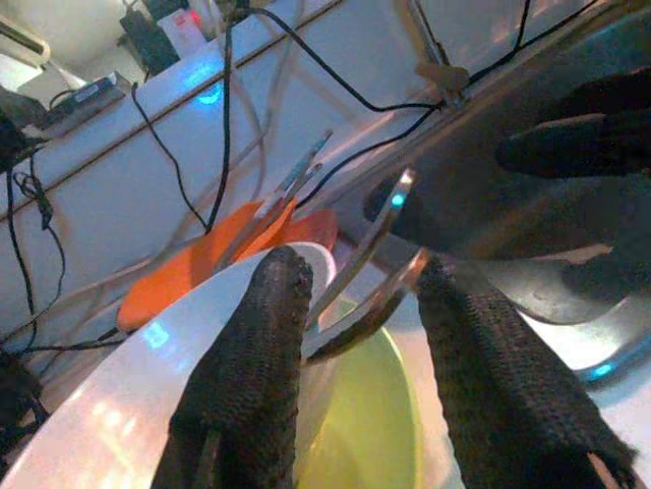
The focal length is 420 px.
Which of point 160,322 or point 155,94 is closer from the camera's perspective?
point 160,322

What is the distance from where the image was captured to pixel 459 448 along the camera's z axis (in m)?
0.07

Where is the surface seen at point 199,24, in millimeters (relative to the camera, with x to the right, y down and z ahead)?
(-164, -288, 515)

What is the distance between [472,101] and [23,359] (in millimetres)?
661

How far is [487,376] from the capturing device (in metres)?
0.06

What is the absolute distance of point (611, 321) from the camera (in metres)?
0.15

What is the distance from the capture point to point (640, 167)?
0.17 meters

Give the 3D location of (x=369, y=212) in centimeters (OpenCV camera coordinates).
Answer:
(4.6, -4.1, 45.0)

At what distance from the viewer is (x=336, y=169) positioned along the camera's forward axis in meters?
0.57

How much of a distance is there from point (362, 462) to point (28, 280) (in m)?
0.53

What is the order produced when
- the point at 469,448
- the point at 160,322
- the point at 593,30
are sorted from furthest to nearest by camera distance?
the point at 593,30
the point at 160,322
the point at 469,448

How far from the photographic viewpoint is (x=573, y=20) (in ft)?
1.91

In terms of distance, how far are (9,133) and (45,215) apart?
138 millimetres

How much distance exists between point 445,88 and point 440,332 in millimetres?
521

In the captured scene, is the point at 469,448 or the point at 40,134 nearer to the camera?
the point at 469,448

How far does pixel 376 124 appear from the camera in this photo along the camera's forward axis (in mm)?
572

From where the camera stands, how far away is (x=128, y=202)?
0.51 meters
